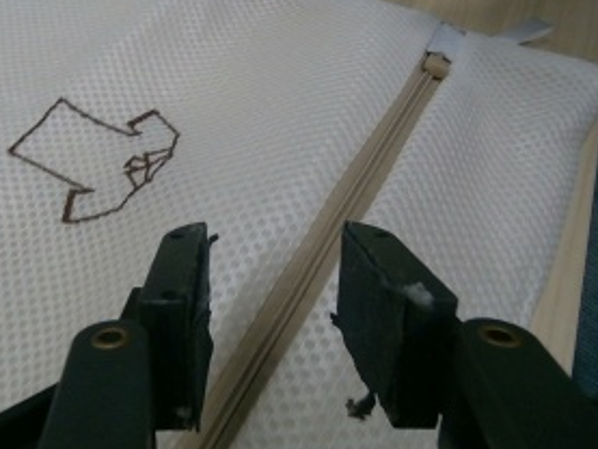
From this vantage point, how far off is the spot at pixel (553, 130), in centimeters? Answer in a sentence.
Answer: Seen from the camera, the spot at pixel (553, 130) lies at a depth of 19.7cm.
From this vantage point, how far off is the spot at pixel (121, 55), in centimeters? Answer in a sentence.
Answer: Seen from the camera, the spot at pixel (121, 55) lies at a depth of 20.9cm.
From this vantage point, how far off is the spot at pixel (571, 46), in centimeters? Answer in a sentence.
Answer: Seen from the camera, the spot at pixel (571, 46) lies at a depth of 25.8cm.
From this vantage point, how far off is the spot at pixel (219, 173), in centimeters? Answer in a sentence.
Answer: Seen from the camera, the spot at pixel (219, 173) lies at a depth of 17.9cm.
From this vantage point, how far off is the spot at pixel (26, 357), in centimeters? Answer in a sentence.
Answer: Seen from the camera, the spot at pixel (26, 357) lies at a depth of 13.4cm.
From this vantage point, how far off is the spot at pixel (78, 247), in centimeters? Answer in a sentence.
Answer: Seen from the camera, the spot at pixel (78, 247) lies at a depth of 15.8cm.
